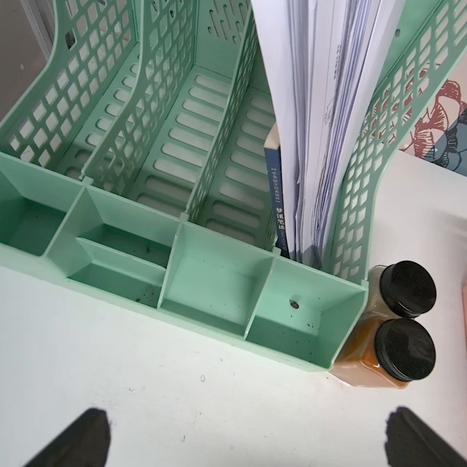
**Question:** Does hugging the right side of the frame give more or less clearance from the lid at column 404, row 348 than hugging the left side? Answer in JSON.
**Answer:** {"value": "less"}

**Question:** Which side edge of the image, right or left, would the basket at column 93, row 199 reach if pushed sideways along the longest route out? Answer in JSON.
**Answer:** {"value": "right"}

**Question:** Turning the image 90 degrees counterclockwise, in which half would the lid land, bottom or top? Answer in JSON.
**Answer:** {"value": "top"}

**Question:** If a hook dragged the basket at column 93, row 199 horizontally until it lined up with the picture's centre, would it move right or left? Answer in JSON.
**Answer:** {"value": "right"}

